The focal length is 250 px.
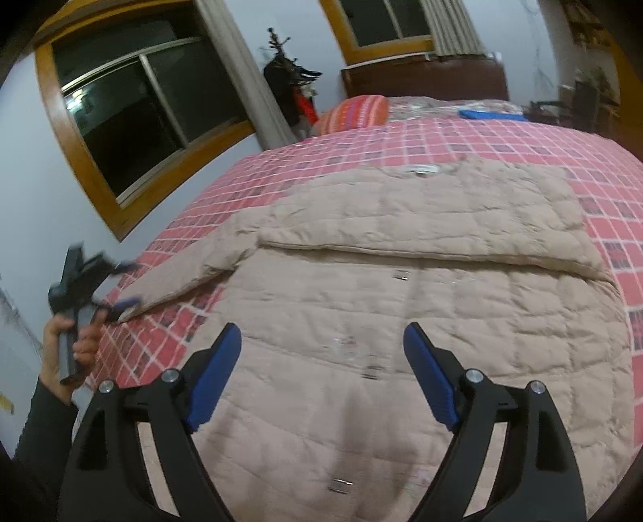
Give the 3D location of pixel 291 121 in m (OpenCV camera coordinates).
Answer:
(-0.309, -1.368, 2.089)

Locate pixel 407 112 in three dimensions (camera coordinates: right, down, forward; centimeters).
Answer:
(71.6, -127.8, 171.7)

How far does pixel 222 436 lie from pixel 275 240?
0.805ft

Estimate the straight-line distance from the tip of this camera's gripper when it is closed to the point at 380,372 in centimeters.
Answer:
7.1

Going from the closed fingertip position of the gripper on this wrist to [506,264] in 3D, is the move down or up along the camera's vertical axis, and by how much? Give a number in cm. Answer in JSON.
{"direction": "up", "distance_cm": 3.6}

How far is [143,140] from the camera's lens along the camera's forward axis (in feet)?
3.746

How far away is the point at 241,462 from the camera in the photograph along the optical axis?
0.140 metres

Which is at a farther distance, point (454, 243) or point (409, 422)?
point (454, 243)

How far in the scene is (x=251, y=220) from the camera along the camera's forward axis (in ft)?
1.332

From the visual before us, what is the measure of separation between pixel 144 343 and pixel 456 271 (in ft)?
1.472

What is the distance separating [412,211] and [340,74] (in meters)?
2.775

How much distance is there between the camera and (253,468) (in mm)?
134

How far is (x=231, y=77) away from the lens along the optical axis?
149.3 centimetres

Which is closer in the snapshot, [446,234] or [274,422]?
[274,422]

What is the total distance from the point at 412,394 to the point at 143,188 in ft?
5.381

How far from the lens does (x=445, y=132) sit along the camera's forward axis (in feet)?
1.549

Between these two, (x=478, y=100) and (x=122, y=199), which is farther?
(x=478, y=100)

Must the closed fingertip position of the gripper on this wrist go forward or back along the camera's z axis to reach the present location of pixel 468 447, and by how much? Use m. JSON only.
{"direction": "back", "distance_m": 0.087}

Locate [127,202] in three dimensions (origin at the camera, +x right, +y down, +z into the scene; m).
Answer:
(-1.145, -0.354, 1.074)

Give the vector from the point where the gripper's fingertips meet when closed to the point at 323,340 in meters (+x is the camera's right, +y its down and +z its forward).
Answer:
(-0.001, 0.029, 0.075)

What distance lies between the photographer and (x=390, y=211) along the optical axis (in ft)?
0.941

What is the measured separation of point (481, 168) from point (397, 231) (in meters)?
0.198

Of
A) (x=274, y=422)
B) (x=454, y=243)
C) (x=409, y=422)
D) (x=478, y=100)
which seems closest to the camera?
(x=409, y=422)

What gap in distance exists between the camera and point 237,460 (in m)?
0.142

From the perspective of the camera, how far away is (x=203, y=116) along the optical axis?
4.822 feet

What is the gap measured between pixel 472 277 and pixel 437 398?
6.11 inches

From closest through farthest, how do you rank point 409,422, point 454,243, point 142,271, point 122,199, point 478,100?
point 409,422 < point 454,243 < point 142,271 < point 122,199 < point 478,100
